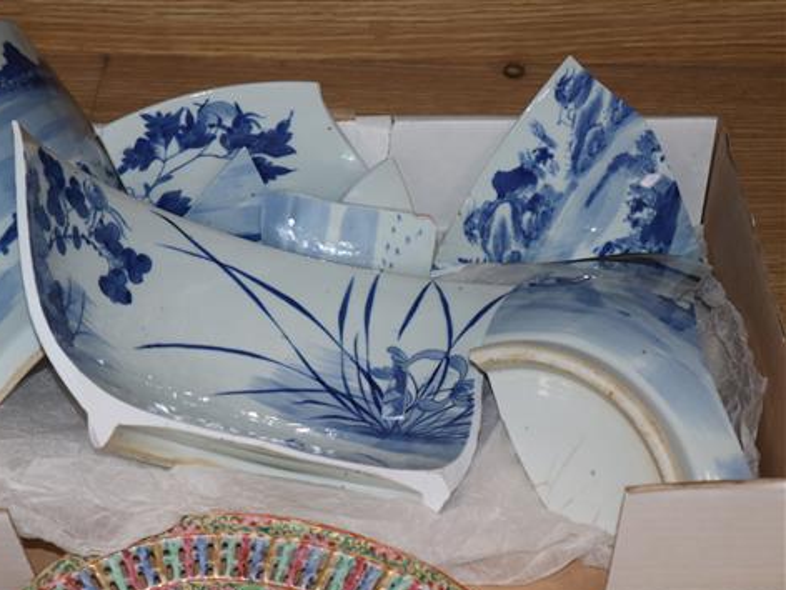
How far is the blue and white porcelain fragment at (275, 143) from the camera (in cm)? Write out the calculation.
Edges: (112, 160), (347, 138)
Real span ≈ 14.6 cm
Apparent span = √((347 - 112)² + (160 - 138)²) = 236 px
Focal length ≈ 2030 px
Distance = focal length × real span / apparent span = 2030 × 14.6 / 236 = 125.6 cm
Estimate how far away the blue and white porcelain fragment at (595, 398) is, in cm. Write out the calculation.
Edges: (516, 287), (613, 532)
Real span ≈ 14.5 cm
Apparent span = √((613 - 516)² + (532 - 287)²) = 264 px
Distance = focal length × real span / apparent span = 2030 × 14.5 / 264 = 111.5 cm
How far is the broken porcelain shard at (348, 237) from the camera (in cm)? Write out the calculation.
Edges: (260, 217), (436, 247)
Real span ≈ 10.7 cm
Apparent span = √((436 - 260)² + (247 - 217)²) = 179 px
Distance = focal length × real span / apparent span = 2030 × 10.7 / 179 = 121.3 cm
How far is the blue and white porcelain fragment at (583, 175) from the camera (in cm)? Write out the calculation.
Edges: (439, 247), (699, 245)
Real span ≈ 15.8 cm
Apparent span = √((699 - 439)² + (247 - 245)²) = 260 px
Distance = focal length × real span / apparent span = 2030 × 15.8 / 260 = 123.4 cm
